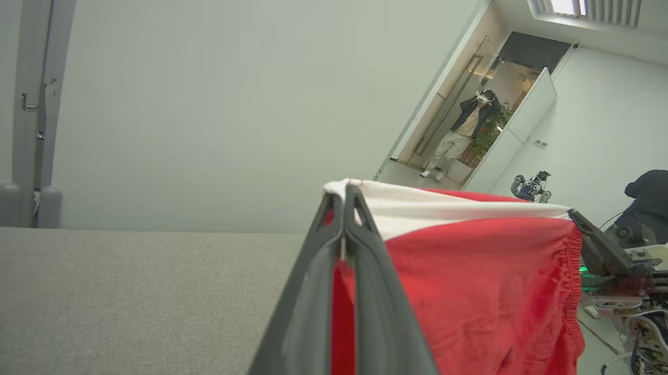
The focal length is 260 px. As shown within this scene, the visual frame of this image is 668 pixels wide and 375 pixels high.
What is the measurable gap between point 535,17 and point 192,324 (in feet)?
13.810

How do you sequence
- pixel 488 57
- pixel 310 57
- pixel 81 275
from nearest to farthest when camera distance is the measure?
pixel 81 275
pixel 310 57
pixel 488 57

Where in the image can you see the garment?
(469, 282)

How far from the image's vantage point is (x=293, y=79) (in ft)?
2.167

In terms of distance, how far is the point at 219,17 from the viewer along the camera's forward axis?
0.517 metres

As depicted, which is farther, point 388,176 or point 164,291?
point 388,176

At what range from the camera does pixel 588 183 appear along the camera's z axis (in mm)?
2682

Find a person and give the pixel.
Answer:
[464, 130]

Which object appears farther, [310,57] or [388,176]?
[388,176]

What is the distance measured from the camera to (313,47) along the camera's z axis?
0.640 metres

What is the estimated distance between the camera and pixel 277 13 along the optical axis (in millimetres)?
563

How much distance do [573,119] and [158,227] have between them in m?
4.095

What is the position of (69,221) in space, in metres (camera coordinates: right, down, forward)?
(-0.639, 0.097, 0.585)

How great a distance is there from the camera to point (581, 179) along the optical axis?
2.731 meters

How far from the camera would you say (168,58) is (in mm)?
514

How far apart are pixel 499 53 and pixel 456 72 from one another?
778 mm

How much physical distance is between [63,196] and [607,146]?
417.6 cm

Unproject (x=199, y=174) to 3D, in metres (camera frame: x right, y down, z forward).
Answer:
(-0.358, -0.018, 0.678)

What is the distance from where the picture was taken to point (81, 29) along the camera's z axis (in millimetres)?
425
